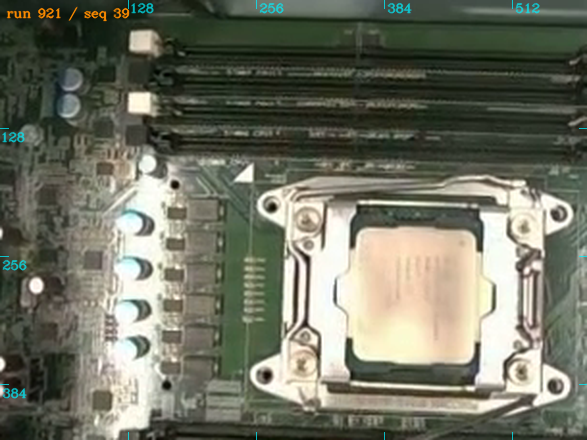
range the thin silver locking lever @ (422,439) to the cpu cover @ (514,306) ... 5.2 centimeters
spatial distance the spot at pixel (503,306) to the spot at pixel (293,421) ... 7.7 centimeters
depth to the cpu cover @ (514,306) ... 23.9 centimeters
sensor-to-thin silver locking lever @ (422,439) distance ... 24.3 centimeters
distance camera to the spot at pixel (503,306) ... 23.9 centimeters
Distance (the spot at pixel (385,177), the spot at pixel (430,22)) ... 5.5 centimeters
